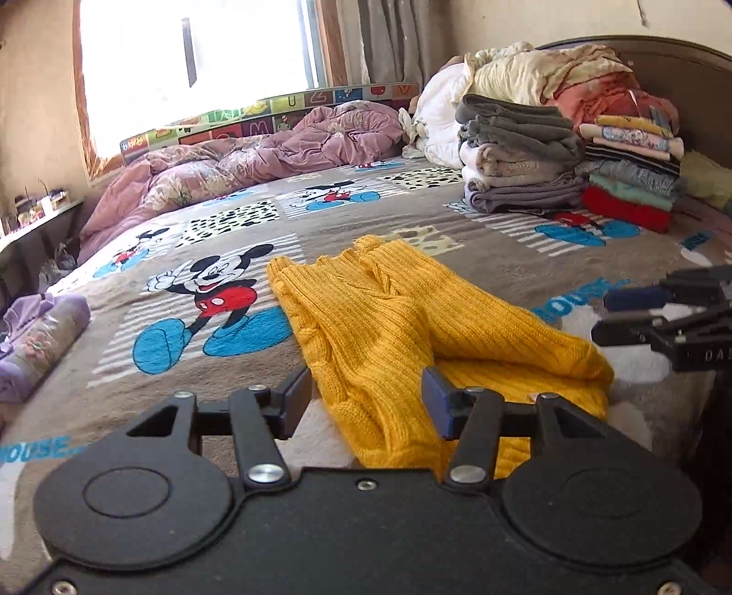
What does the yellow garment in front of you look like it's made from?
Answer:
It looks like it's made of ribbed knitted yarn, perhaps wool or acrylic.
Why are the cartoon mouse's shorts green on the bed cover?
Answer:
The mouse's shorts aren't green; they're red.
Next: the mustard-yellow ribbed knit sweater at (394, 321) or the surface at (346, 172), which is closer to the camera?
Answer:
Should be the mustard-yellow ribbed knit sweater at (394, 321).
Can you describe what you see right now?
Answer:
A yellow knitted garment lies on a bed with a cartoon-print cover, with rumpled bedding and stacks of folded fabric behind it and black gripper parts in the foreground.
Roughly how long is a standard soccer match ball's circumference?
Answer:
A full-size soccer ball is about 68 to 70 centimetres around.
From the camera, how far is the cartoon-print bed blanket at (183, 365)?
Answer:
Maybe 30.2 centimeters.
